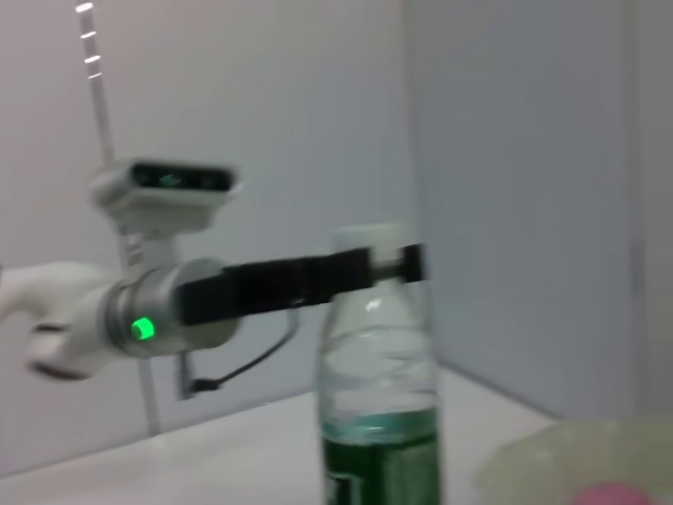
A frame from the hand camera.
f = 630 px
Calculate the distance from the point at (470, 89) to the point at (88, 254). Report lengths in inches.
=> 19.0 inches
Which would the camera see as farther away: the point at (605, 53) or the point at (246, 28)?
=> the point at (246, 28)
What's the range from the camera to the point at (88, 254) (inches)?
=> 29.4 inches
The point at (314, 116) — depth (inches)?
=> 33.1 inches
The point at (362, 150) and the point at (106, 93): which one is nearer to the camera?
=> the point at (106, 93)
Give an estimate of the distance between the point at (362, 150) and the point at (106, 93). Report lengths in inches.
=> 13.0 inches
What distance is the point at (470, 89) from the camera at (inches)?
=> 29.2 inches
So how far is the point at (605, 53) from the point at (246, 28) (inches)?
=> 17.1 inches
